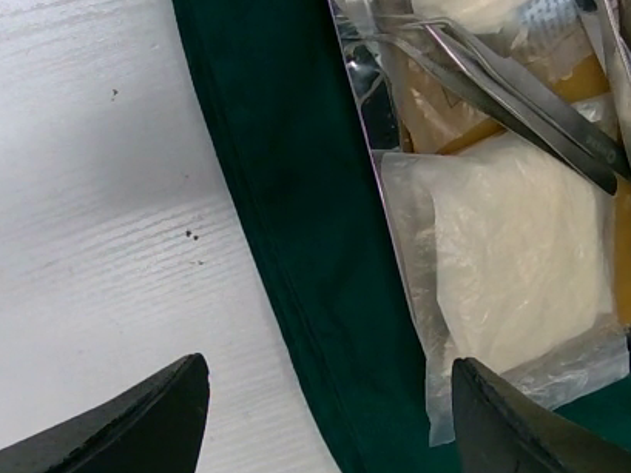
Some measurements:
Am I, at my fingertips, closer than 2 inches to the scissors at (613,34)?
A. Yes B. No
B
